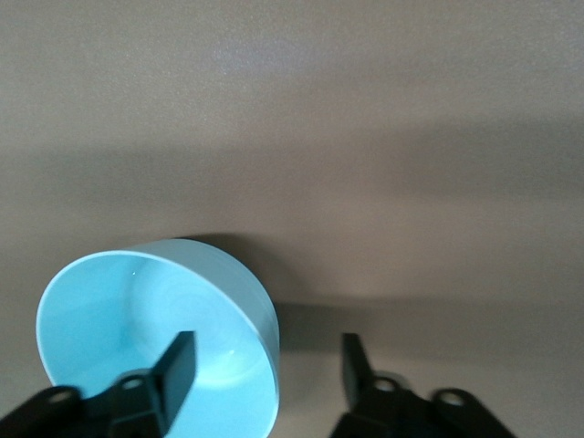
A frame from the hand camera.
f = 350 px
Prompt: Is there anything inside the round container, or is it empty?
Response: It looks empty.

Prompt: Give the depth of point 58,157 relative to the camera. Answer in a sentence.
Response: From the lens, point 58,157 is about 7 inches away.

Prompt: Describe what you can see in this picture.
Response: A light blue cup or bowl is at the lower left, with its open end facing the camera, against a plain greyish-beige surface. Two black gripper fingers reach in from the bottom edge, and the left one overlaps the container's opening. Soft shadows fall across the surface, and the rest of it is bare.

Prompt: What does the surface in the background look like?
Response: A plain, smooth greyish-beige surface

